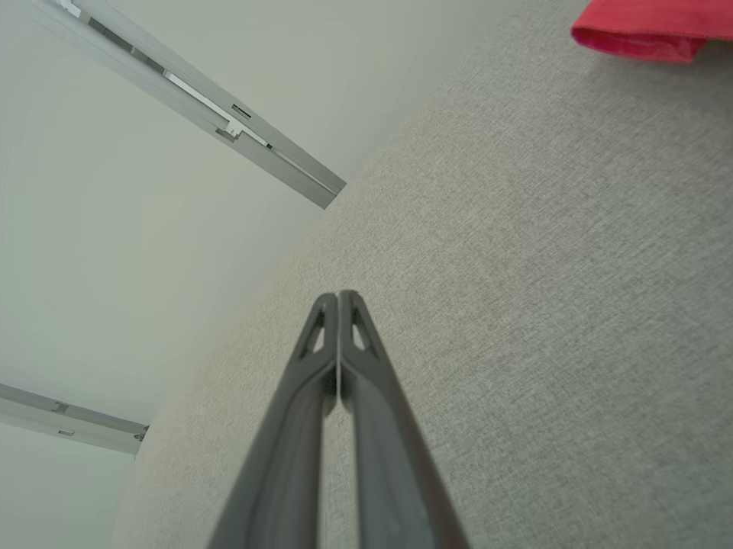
which is nearer, the point at <247, 232> or the point at <90, 358> the point at <247, 232>
which is nearer, the point at <373, 264> or the point at <488, 397> the point at <488, 397>
which is nearer, the point at <407, 246> or the point at <495, 450> the point at <495, 450>
Along the viewing direction, how far away is the point at <644, 272>? Answer in inches. A rough figure will do. 6 inches
